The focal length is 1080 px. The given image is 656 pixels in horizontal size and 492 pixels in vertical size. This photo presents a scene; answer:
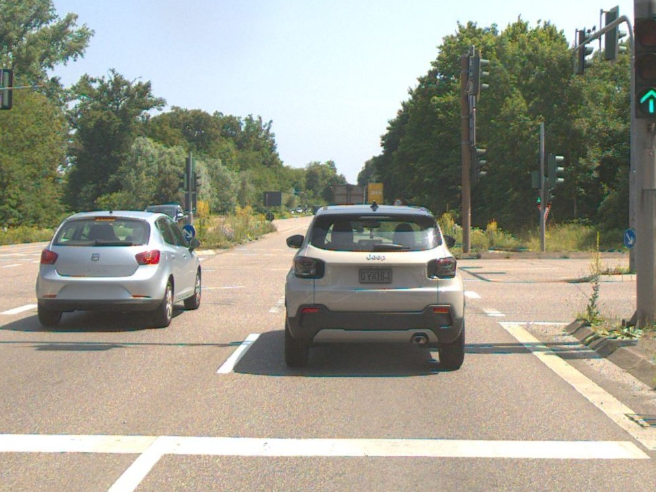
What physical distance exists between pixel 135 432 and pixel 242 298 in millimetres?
11099

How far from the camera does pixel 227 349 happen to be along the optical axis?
11.9 m

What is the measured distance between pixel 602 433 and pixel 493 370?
305cm

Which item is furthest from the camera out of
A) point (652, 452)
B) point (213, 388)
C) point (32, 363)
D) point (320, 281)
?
point (32, 363)

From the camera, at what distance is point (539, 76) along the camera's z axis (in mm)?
60007

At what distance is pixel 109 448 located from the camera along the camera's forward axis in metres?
6.96

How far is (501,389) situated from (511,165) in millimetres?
54698

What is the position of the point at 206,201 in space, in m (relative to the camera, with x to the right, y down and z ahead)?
(-4.83, -1.69, 43.42)

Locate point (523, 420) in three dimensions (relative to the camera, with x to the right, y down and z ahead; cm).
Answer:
(144, 121, 792)

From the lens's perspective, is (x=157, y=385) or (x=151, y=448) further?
(x=157, y=385)

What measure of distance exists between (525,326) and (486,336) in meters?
1.23

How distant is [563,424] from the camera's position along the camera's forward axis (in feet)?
25.5

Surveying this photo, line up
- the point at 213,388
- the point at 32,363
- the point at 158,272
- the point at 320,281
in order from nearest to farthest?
the point at 213,388
the point at 320,281
the point at 32,363
the point at 158,272

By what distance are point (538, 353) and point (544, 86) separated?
50.6 m

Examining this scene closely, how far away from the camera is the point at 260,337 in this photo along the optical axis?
13033 mm

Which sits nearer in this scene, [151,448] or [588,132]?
[151,448]

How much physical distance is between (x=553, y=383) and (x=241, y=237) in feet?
124

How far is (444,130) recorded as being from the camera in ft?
250

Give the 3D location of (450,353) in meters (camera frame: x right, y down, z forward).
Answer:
(1.16, 0.98, 10.27)

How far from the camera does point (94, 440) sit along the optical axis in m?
7.23

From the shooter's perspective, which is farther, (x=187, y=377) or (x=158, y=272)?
(x=158, y=272)

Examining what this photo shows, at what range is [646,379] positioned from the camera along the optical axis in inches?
387

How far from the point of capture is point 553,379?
984cm
